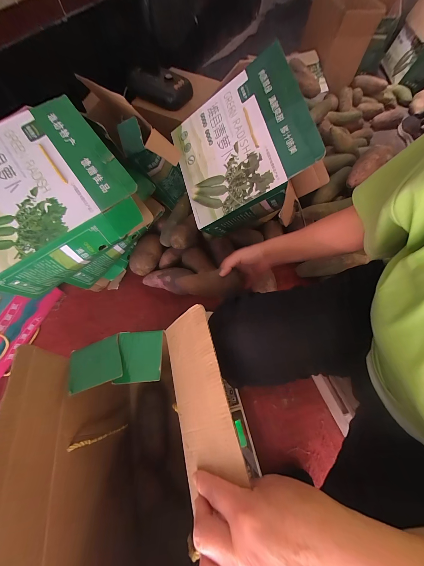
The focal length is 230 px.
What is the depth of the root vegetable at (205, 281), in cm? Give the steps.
Endpoints: (177, 285), (243, 281)
True size ≈ 15.0 cm
Size in pixels = √((243 - 177)² + (285 - 281)²) = 66 px
Distance from the camera = focal length · true size / size in pixels = 230 · 15.0 / 66 = 52.3 cm
